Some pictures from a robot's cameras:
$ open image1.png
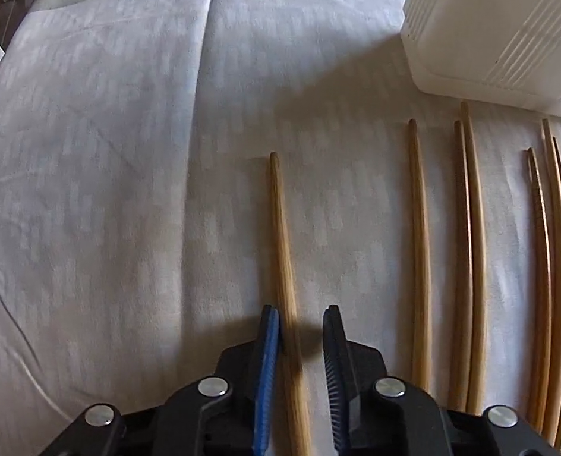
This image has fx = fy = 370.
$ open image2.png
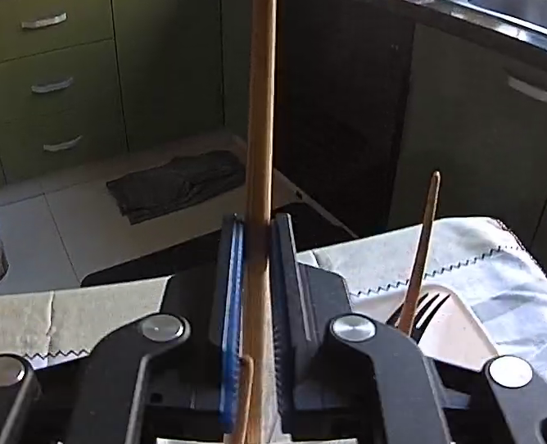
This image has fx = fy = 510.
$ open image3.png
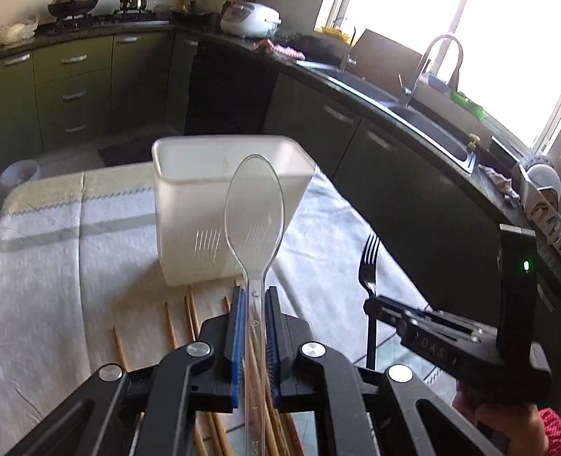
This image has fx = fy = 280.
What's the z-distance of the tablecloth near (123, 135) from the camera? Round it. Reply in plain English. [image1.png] Relative to the camera, the tablecloth near (123, 135) sits at a depth of 15 centimetres.
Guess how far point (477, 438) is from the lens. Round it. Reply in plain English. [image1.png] The range from the camera to point (477, 438) is 6 centimetres.
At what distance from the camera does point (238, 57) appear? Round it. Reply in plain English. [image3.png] Point (238, 57) appears at a camera distance of 109 centimetres.
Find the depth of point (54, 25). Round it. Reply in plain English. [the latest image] Looking through the camera, point (54, 25) is about 90 centimetres away.
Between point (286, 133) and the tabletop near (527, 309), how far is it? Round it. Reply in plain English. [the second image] The estimated distance from point (286, 133) to the tabletop near (527, 309) is 126 centimetres.
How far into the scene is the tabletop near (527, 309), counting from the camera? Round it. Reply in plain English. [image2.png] The tabletop near (527, 309) is at a depth of 42 centimetres.
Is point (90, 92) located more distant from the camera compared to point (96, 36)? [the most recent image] Yes.
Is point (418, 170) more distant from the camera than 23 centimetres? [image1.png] No.
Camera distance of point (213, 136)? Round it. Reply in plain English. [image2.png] Point (213, 136) is at a depth of 198 centimetres.
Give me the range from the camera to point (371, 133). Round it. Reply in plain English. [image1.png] The camera is separated from point (371, 133) by 15 centimetres.
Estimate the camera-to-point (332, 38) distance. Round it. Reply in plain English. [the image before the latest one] Seen from the camera, point (332, 38) lies at a depth of 122 centimetres.
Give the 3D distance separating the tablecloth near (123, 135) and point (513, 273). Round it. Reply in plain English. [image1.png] The tablecloth near (123, 135) and point (513, 273) are 18 centimetres apart.
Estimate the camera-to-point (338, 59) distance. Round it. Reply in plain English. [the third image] In camera coordinates, point (338, 59) has a depth of 130 centimetres.
